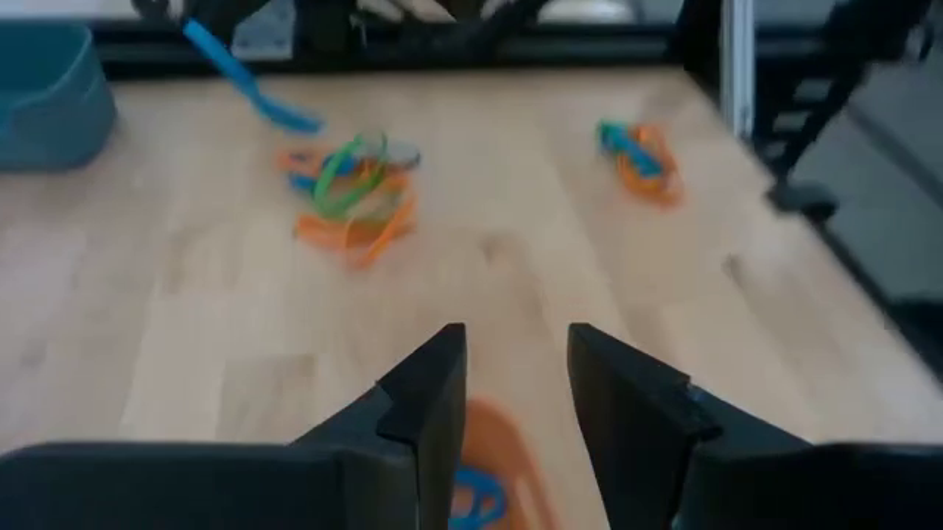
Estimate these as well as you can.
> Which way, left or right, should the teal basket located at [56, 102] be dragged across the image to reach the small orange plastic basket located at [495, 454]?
Right.
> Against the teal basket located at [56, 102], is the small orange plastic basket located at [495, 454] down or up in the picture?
Down.
